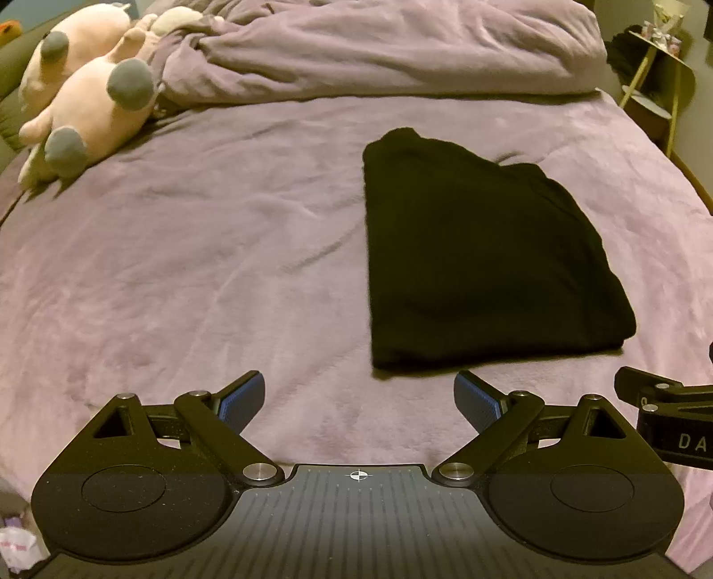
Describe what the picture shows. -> A gripper is held over a bed with a pinkish-purple cover, where a folded black cloth item lies near some plush toys and a bunched-up blanket.
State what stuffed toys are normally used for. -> They are normally used for cuddling, play or decoration.
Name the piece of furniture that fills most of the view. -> A bed
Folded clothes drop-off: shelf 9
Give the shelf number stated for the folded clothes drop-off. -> Shelf 9
How far is the black garment @ [481, 263] from where the picture was taken? -> Roughly 24.7cm
Relative to the purple bed cover @ [201, 276], how far back does pixel [174, 207] sit? -> Roughly 7.2cm
Could you estimate how far the bunched purple duvet @ [379, 49] is from the camera? -> Roughly 47.5cm
